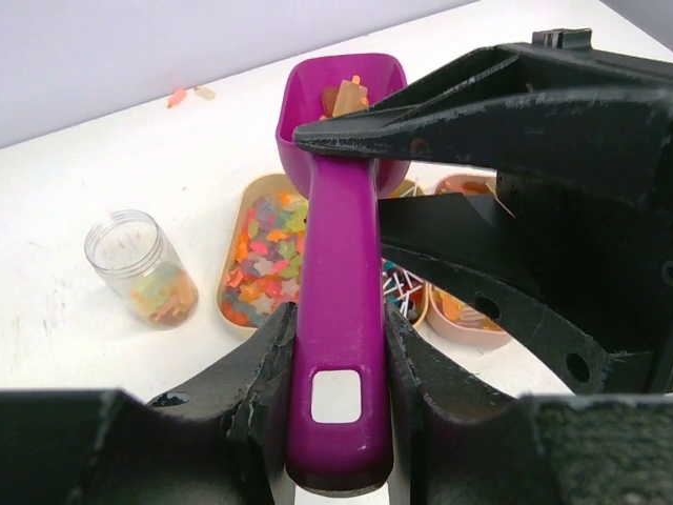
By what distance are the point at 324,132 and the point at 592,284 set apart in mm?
96

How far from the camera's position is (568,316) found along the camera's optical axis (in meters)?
0.12

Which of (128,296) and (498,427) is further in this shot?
(128,296)

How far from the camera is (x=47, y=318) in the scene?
1.575 feet

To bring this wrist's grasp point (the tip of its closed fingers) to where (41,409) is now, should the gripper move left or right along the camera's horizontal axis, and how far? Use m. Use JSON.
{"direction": "left", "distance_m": 0.023}

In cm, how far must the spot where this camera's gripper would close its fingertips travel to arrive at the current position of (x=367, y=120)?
6.5

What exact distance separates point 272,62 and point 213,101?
0.376 feet

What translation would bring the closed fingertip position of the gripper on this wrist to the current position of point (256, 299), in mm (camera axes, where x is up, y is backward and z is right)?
(-26, -301, -81)

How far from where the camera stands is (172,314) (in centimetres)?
45.4

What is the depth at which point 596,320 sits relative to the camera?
0.12 meters

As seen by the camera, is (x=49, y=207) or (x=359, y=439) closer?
(x=359, y=439)

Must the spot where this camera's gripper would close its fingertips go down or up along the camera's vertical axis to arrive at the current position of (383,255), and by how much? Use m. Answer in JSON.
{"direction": "up", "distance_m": 0.019}

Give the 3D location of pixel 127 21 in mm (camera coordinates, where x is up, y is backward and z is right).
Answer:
(281, -559, -255)

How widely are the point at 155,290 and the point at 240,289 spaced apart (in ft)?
0.26

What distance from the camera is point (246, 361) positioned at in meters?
0.09

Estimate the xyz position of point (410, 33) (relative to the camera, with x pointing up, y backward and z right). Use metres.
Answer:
(0.345, -0.717, 0.117)

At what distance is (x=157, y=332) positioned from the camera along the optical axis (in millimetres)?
468

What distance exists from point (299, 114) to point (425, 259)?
112 millimetres

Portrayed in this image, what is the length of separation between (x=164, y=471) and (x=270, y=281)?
16.62 inches

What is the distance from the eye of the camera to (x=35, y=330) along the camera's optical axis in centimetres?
47.3

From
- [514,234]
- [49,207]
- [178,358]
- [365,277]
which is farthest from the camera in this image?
[49,207]

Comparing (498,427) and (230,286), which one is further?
(230,286)

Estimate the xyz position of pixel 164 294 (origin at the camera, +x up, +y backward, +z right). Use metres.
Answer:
(-0.039, -0.428, -0.160)

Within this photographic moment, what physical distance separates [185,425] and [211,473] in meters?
0.01

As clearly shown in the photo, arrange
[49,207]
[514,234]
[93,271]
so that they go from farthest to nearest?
1. [49,207]
2. [93,271]
3. [514,234]

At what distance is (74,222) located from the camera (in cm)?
54.4

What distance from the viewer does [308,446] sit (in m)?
0.09
